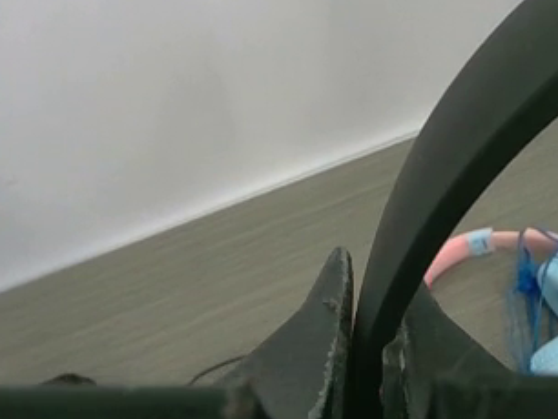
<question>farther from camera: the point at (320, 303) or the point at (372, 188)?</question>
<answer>the point at (372, 188)</answer>
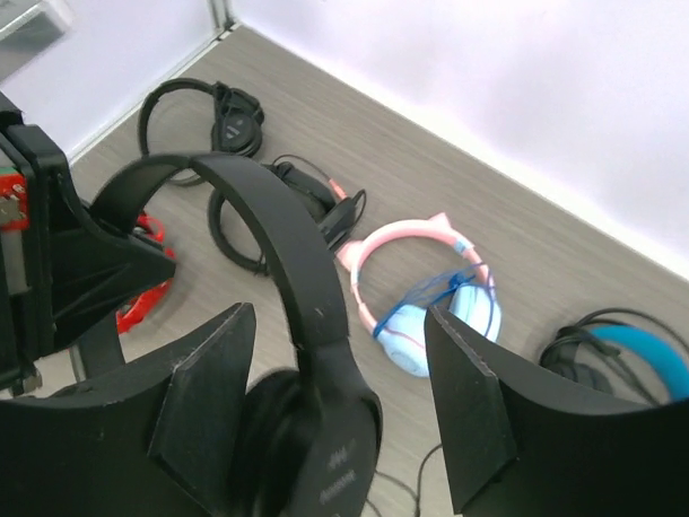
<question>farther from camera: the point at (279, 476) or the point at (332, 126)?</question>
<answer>the point at (332, 126)</answer>
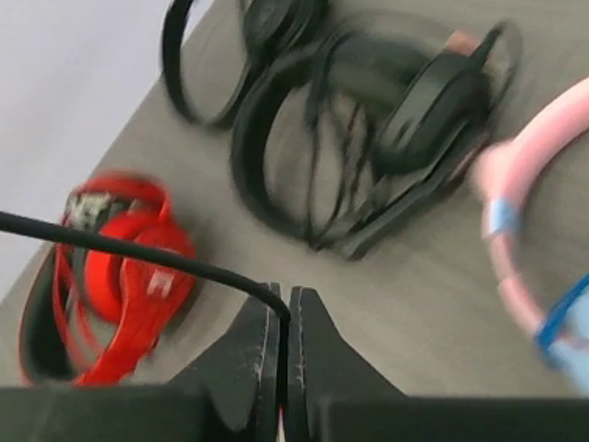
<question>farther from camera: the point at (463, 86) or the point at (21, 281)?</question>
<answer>the point at (21, 281)</answer>
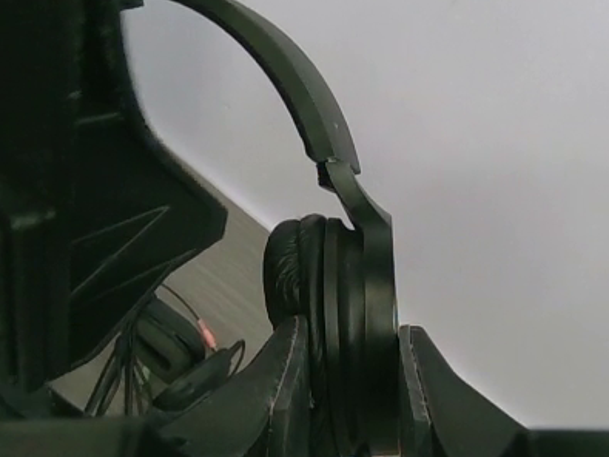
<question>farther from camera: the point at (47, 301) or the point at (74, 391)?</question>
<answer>the point at (74, 391)</answer>
